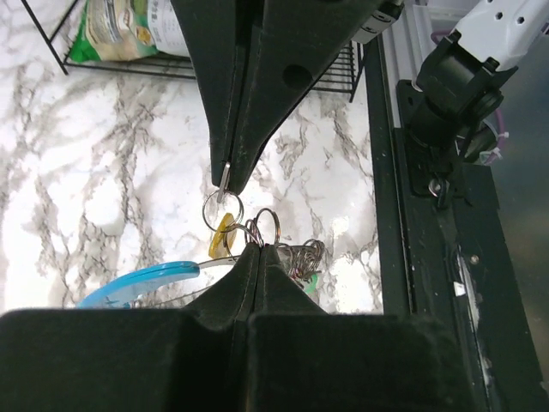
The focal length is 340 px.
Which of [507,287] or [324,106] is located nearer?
[507,287]

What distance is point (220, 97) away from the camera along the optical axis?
0.105 metres

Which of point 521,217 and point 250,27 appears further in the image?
point 521,217

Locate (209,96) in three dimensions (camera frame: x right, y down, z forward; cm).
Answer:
(-2.1, -3.6, 10.6)

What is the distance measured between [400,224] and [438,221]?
4.8 cm

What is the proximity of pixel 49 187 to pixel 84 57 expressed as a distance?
0.633 ft

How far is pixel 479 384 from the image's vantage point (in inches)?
13.39

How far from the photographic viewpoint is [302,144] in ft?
1.509

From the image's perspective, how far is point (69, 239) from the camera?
1.263 feet

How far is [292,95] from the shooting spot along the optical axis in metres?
0.094

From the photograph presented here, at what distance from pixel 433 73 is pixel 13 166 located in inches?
20.44

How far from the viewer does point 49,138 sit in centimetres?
44.3

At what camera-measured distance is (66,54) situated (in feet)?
1.615

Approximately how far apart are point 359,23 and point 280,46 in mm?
21

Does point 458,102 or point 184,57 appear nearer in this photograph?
point 458,102

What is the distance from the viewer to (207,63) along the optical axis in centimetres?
9.4

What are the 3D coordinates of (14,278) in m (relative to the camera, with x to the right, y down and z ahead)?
(-0.287, 0.075, 0.362)

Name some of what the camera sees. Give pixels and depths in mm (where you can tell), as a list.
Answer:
- green key (312, 283)
- keyring (141, 281)
- yellow key (223, 236)
- black wire basket (339, 73)
- black rail (429, 257): 399 mm
- small ring (221, 209)
